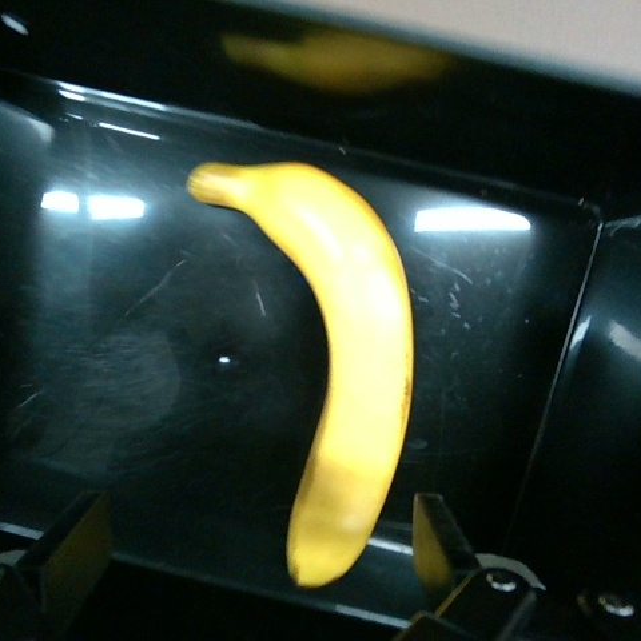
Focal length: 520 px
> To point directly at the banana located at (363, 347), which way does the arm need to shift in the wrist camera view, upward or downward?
Up from the camera's view.
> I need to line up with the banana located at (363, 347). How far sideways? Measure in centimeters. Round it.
Just about 4 centimetres to the right.
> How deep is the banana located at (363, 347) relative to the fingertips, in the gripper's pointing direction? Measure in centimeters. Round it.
It's 4 centimetres.
